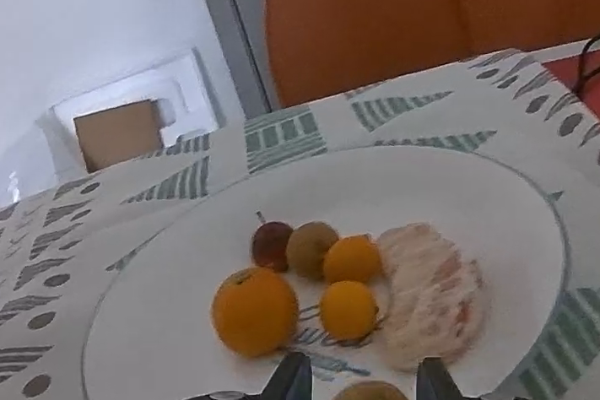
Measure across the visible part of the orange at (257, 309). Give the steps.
True span ≈ 3.8 cm
Endpoints: (217, 333), (292, 290)
Span in pixels = √((292 - 217)² + (333 - 290)²) = 86 px
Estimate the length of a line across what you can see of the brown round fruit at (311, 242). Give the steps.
True span ≈ 2.7 cm
Endpoints: (299, 274), (320, 222)
Span in pixels = √((320 - 299)² + (274 - 222)²) = 56 px
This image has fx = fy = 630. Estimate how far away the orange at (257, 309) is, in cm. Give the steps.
Distance from the camera = focal length × true span / span in pixels = 630 × 3.8 / 86 = 27.8 cm
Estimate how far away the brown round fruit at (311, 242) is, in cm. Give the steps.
Distance from the camera = focal length × true span / span in pixels = 630 × 2.7 / 56 = 30.4 cm
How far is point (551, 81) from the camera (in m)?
0.409
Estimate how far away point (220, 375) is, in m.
0.267
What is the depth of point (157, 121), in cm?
170.5
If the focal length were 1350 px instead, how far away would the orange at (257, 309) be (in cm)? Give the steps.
Distance from the camera = focal length × true span / span in pixels = 1350 × 3.8 / 86 = 59.7 cm
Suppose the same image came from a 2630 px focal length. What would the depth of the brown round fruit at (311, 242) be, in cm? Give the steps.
Distance from the camera = focal length × true span / span in pixels = 2630 × 2.7 / 56 = 126.8 cm
